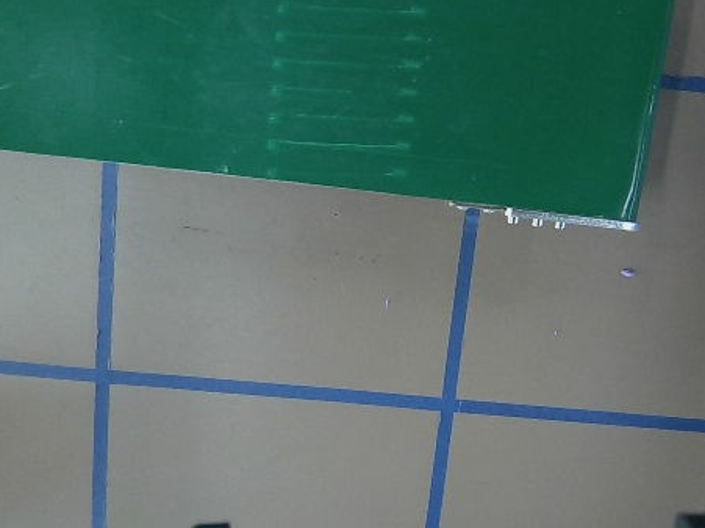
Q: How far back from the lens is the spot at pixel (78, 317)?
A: The camera is 0.514 meters from the spot at pixel (78, 317).
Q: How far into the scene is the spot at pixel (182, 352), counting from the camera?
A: 0.517 meters from the camera.
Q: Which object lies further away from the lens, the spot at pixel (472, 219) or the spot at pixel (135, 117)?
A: It's the spot at pixel (472, 219).
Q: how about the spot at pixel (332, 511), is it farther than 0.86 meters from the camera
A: No
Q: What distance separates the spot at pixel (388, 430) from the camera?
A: About 0.523 meters from the camera.
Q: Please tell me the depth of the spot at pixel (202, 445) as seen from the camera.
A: 0.530 meters from the camera.
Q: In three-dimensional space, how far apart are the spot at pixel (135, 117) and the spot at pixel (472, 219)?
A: It's about 0.224 meters.
